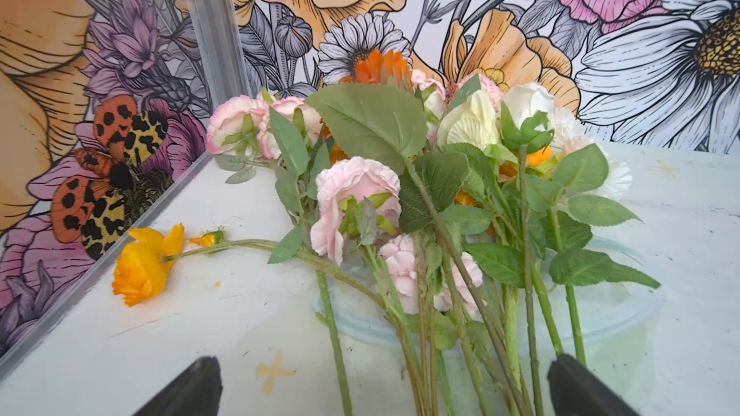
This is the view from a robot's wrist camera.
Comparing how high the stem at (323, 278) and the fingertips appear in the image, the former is higher.
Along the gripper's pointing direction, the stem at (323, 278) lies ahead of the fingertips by 0.124 meters.
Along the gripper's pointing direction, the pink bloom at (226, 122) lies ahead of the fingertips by 0.269 meters.
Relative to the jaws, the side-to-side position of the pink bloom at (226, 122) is 0.155 meters to the left.
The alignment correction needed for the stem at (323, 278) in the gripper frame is 0.042 meters to the left and 0.074 meters down.
